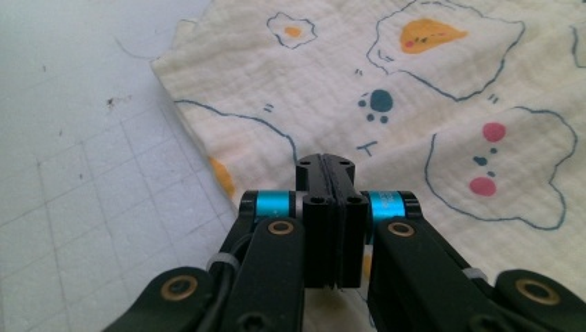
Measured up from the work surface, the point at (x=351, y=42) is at 0.0 cm.
